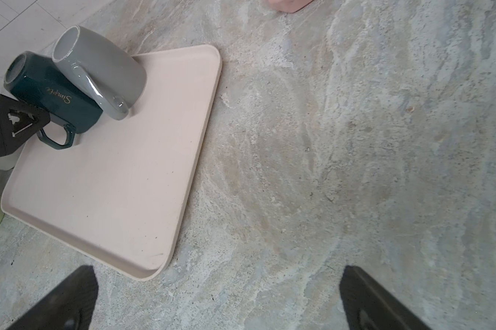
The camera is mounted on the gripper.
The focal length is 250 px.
The grey mug @ (92, 61) won't move. To reach it, does the tray @ (102, 194) go up or down in the image?
Up.

If the close mug @ (35, 81) were slid to the tray @ (102, 194), which way would it move in the image, down or up?
Down.

Is the grey mug @ (92, 61) wider than 4 cm in width? Yes or no?
Yes.

left or right: which way should the tray @ (102, 194) move to be centred horizontally in the shot?
Right.

